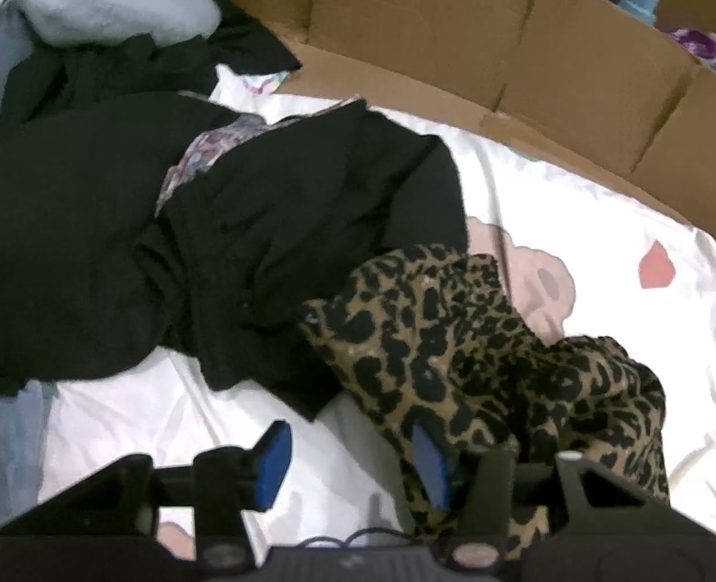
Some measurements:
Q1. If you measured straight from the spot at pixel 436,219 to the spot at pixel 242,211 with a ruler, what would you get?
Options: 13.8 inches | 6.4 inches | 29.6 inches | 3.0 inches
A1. 6.4 inches

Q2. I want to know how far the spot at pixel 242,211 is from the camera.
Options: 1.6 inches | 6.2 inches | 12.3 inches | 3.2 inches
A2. 12.3 inches

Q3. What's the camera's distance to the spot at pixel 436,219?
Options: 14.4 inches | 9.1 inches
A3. 14.4 inches

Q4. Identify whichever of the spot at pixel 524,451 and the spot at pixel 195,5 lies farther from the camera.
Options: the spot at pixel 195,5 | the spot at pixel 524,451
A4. the spot at pixel 195,5

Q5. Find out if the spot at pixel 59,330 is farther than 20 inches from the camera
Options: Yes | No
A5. No

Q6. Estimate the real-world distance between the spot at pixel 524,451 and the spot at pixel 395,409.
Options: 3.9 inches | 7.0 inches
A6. 3.9 inches

